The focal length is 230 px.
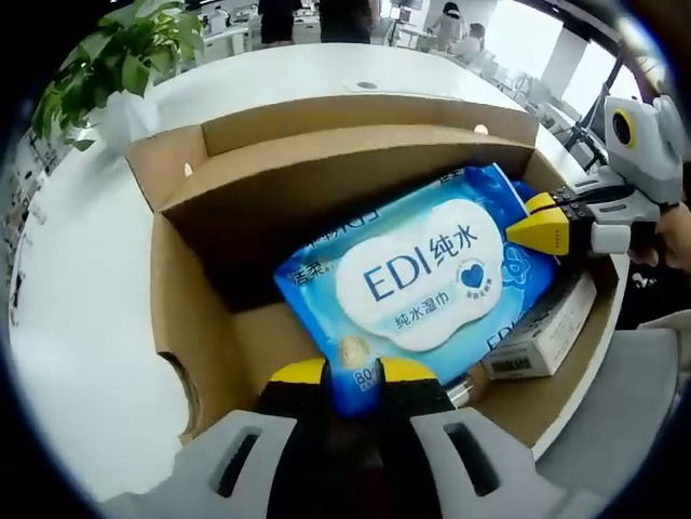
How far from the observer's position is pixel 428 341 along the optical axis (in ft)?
0.371

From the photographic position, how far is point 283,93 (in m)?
0.305

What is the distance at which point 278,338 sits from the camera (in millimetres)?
138

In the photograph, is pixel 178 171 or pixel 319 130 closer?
pixel 178 171

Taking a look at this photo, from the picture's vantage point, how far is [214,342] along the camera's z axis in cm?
9.2

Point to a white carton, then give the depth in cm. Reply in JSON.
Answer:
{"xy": [540, 330], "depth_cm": 10.0}

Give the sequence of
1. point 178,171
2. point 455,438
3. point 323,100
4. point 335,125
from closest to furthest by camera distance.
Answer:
point 455,438 → point 178,171 → point 323,100 → point 335,125

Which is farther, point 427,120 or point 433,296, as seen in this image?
point 427,120

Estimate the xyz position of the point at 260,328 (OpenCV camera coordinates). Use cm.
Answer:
(-6.2, 4.7, 13.9)

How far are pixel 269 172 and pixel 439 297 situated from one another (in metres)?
0.107

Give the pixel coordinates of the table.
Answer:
(65, 292)

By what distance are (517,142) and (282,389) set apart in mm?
278

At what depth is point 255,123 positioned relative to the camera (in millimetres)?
187

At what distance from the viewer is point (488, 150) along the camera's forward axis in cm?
13.4

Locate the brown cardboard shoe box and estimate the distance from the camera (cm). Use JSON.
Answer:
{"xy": [178, 307], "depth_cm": 6.9}

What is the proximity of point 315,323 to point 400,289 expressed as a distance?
0.049m

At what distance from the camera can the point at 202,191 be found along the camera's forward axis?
0.081 m

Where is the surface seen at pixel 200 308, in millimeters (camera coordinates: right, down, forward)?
(-73, 24, 89)

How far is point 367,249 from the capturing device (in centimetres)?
12.7

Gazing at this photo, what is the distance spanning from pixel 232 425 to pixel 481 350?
0.128 metres
